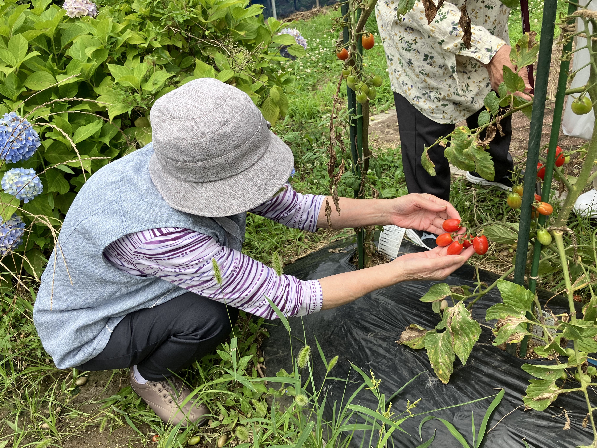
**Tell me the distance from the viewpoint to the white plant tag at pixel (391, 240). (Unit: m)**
approximately 1.90 meters

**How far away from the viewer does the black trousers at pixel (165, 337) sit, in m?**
approximately 1.59 meters

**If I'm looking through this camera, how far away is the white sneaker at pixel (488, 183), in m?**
approximately 2.21 meters

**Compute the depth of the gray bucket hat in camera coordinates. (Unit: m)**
approximately 1.34 meters

